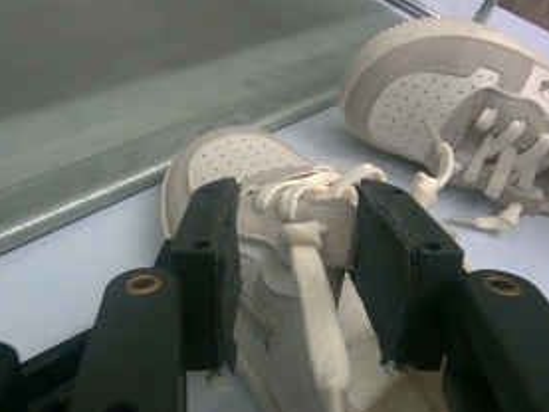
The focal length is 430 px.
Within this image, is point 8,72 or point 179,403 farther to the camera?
point 8,72

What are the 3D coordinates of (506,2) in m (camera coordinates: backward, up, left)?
(-1.136, 0.531, -0.604)

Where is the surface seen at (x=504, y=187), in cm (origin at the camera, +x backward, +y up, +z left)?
(-21.5, 0.9, -11.3)

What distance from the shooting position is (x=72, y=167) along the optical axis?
0.193 metres

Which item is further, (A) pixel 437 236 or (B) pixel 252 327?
(B) pixel 252 327

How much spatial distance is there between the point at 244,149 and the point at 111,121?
0.086 metres

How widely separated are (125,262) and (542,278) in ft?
0.631

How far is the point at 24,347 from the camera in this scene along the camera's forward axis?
142 mm

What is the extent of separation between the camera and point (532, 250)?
0.221 m

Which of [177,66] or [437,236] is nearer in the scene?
[437,236]

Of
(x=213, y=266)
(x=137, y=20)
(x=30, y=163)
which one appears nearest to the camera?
(x=213, y=266)

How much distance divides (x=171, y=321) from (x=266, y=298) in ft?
0.164

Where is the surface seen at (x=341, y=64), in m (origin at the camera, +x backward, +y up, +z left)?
(-0.298, 0.098, -0.046)

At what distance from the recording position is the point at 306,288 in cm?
9.2

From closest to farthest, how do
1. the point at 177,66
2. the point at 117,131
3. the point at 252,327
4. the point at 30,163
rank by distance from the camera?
1. the point at 252,327
2. the point at 30,163
3. the point at 117,131
4. the point at 177,66

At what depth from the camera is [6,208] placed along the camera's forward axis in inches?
6.75

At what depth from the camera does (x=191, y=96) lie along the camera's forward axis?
0.245 m

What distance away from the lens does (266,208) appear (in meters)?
0.118

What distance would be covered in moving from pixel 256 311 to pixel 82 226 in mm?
102

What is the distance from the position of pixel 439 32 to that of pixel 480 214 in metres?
0.096

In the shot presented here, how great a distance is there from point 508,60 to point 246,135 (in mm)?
127

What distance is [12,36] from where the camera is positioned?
0.819 feet

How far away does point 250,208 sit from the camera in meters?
0.122
